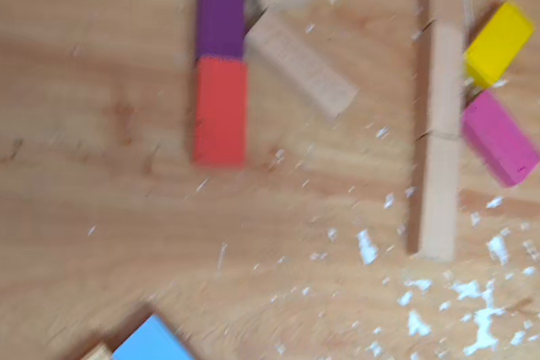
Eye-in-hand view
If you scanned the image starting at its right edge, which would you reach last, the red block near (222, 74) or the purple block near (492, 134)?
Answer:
The red block.
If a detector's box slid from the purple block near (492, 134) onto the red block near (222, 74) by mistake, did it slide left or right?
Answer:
Left.
